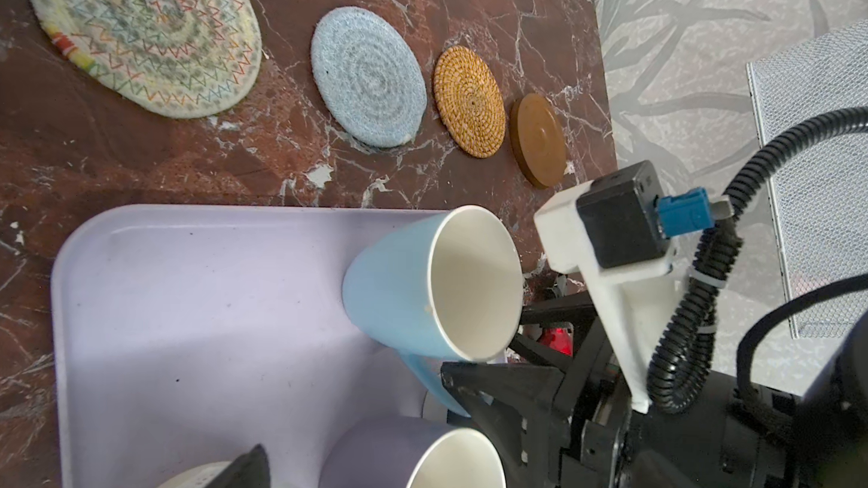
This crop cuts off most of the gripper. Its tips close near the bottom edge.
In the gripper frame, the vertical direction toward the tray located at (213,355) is down.
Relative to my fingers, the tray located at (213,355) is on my left.
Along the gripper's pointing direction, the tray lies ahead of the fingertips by 0.113 meters.
